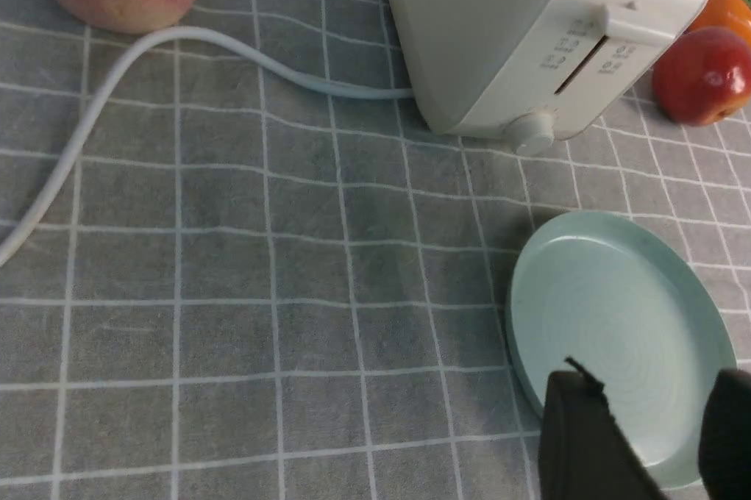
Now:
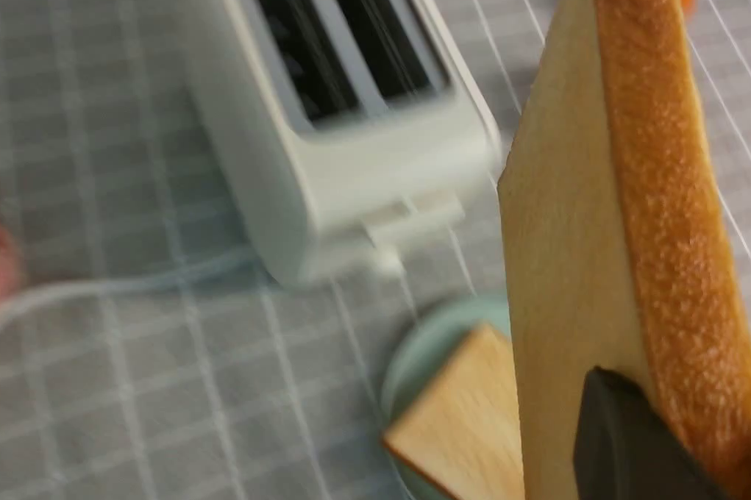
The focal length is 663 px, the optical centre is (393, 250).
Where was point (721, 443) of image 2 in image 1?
on the gripper
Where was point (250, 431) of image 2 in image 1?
[376, 256]
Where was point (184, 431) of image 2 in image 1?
[313, 228]
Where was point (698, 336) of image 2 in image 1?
out of view
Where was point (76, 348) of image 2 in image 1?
[221, 110]
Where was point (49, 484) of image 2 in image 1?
[169, 218]
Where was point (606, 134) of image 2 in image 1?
out of view
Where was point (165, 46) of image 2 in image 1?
out of view
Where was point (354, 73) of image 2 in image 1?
out of view
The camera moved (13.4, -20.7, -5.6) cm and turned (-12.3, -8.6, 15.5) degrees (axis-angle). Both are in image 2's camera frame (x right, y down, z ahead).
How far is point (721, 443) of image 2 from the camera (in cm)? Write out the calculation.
Match in image 1: it moves with the camera, so can't triangulate
Estimated depth ≈ 9.6 cm
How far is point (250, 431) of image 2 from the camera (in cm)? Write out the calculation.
Match in image 1: (376, 256)
Lens distortion: small
With the camera's turn undone = (376, 256) rotated by (12.3, 8.6, -15.5) degrees = (458, 104)
Parallax in y = 104 - 431 = -327 px
Pixels from centre = 104 - 250 = -146 px
Depth = (focal length × move down - pixels from centre × move ahead) / parallax = (663 × (-20.7) - (-146) × (-5.6)) / (-327) = (-13724.1 - 817.6) / (-327) = -14541.7 / (-327) = 44.5 cm
